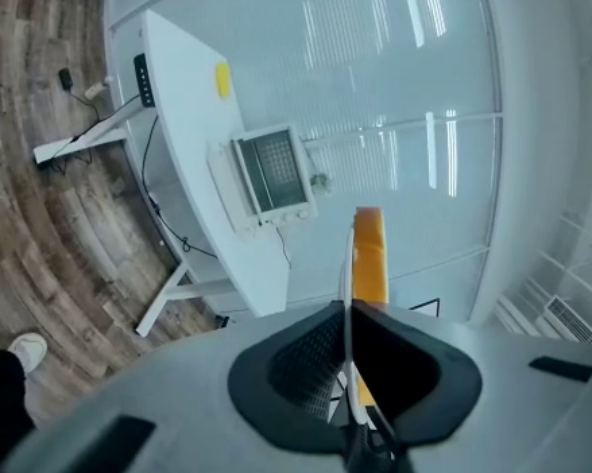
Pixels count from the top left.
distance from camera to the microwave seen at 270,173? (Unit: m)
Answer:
~0.85 metres.
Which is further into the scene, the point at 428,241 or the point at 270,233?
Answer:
The point at 428,241.
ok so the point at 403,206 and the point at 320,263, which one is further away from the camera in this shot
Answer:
The point at 320,263.
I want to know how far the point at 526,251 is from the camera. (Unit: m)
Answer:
~1.30 metres.
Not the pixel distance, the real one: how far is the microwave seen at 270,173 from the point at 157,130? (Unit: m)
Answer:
~0.80 metres.
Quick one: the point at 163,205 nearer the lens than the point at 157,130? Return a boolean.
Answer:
False
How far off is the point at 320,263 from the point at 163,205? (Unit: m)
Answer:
~1.11 metres.
